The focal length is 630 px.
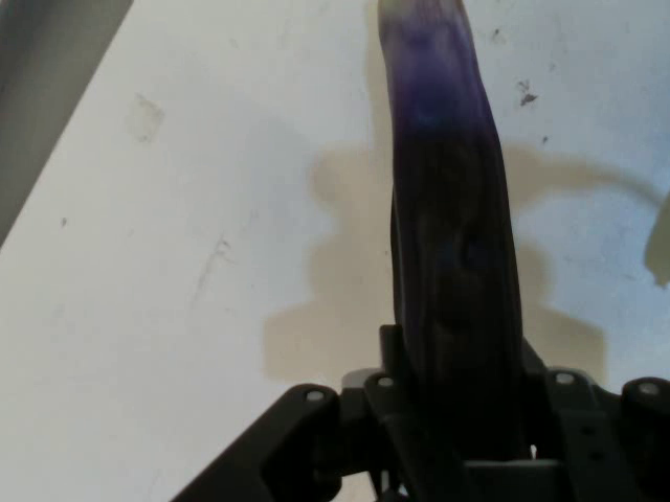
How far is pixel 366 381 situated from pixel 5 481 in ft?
0.981

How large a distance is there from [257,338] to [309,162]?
87 mm

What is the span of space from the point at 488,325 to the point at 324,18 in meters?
0.189

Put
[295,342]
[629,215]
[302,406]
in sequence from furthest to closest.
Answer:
[295,342] > [629,215] > [302,406]

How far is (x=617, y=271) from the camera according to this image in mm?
251

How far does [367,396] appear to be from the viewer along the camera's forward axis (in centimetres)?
13.3

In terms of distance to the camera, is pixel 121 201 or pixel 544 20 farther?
pixel 121 201

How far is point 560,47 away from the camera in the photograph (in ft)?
0.837

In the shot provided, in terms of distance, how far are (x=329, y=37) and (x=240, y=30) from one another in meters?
0.044

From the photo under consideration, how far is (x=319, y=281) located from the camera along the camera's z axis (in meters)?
0.289

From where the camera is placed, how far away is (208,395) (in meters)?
0.309

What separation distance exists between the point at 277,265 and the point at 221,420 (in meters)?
0.082

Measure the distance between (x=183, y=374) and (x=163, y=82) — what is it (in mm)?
144

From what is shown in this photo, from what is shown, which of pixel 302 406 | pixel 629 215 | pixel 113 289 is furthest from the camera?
pixel 113 289

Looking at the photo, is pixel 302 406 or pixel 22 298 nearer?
pixel 302 406

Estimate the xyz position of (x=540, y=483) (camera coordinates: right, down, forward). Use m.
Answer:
(0.033, 0.038, 0.103)

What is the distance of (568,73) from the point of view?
254 mm

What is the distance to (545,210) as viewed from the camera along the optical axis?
0.258 m

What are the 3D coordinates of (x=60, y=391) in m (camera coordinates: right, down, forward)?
(-0.145, 0.075, 0.337)

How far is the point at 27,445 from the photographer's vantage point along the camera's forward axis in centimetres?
34.6

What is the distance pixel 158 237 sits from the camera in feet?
1.034

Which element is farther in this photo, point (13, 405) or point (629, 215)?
point (13, 405)

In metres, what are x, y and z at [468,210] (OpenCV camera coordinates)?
(0.032, -0.009, 0.152)
